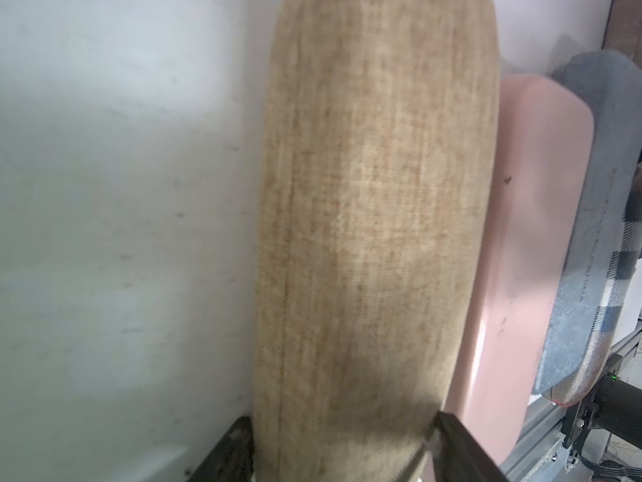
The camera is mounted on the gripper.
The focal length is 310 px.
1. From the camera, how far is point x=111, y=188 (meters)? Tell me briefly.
Roughly 0.068 m.
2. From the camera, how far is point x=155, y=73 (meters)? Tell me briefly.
Around 0.067 m.
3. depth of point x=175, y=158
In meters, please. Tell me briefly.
0.073 m or so.
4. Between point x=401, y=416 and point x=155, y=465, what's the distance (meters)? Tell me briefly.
My estimate is 0.068 m.
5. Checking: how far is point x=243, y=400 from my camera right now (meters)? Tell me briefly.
0.099 m or so.
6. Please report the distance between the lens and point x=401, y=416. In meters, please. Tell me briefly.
That's 0.080 m.
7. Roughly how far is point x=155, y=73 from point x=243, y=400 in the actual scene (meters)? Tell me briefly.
0.085 m
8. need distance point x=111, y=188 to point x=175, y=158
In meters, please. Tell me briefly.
approx 0.013 m
